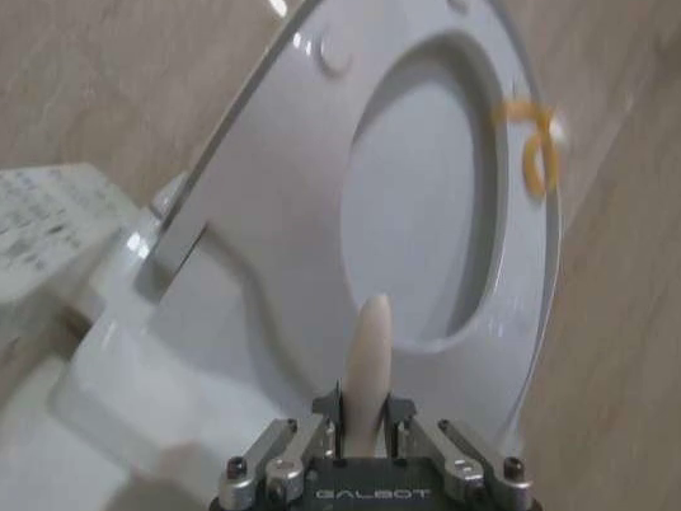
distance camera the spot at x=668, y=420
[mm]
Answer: 595 mm
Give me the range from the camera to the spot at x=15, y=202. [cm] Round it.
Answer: 26 cm
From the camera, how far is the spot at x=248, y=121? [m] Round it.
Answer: 0.35 m
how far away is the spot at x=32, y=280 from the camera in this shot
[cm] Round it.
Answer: 22 cm
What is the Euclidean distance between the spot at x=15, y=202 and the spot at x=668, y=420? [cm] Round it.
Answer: 80 cm
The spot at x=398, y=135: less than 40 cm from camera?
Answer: no
